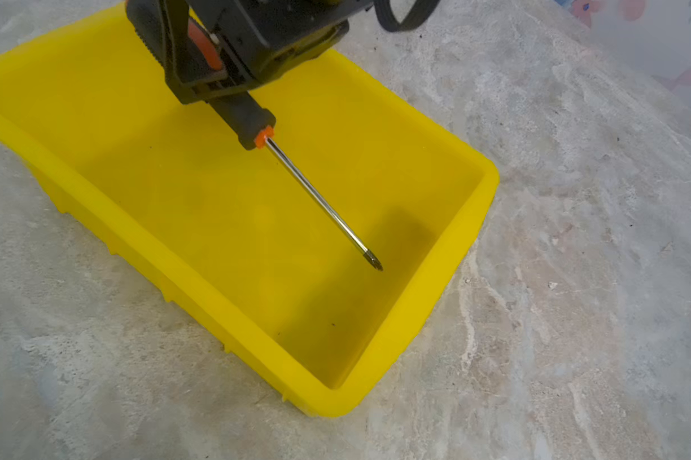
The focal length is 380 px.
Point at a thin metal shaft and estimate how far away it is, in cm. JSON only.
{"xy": [271, 144], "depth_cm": 22.2}
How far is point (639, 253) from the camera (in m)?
0.33
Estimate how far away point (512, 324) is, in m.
0.28
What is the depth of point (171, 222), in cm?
24.9
